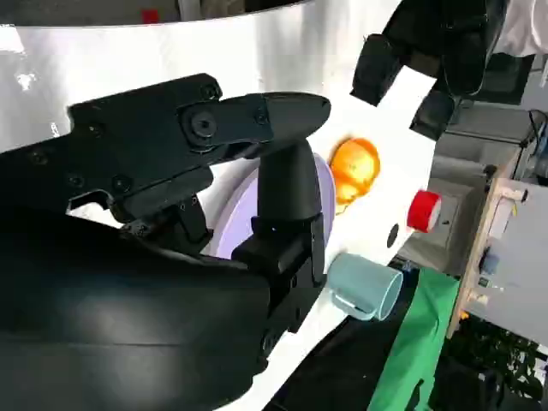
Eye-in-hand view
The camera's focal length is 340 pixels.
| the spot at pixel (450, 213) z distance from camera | 199.9 centimeters |
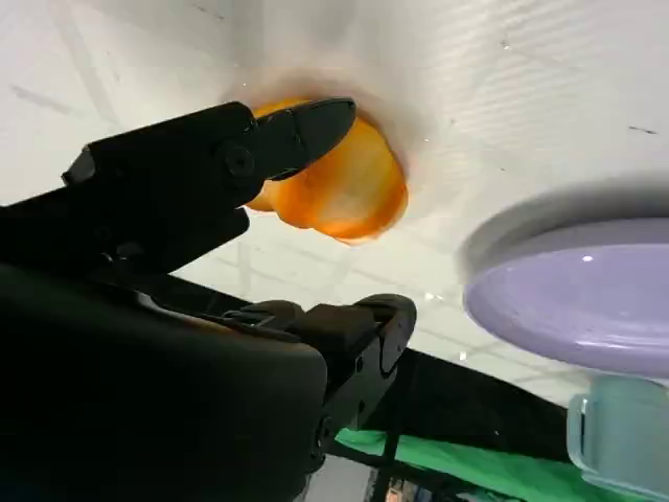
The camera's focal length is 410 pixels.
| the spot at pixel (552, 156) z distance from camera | 17.4 centimeters |
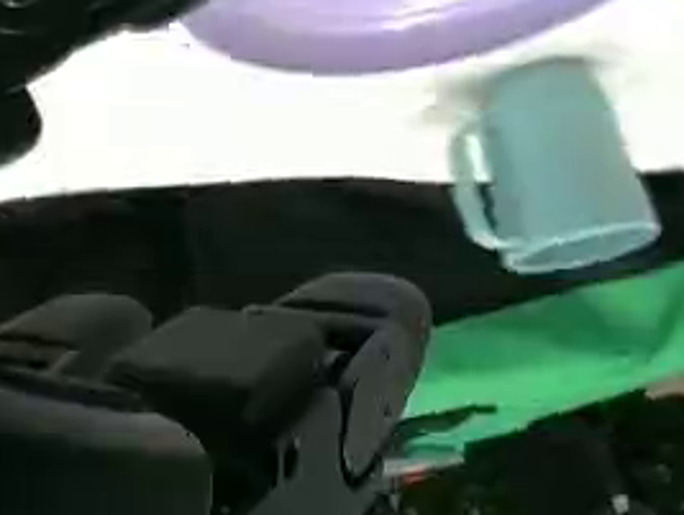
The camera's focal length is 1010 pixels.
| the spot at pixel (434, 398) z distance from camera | 123.2 centimeters |
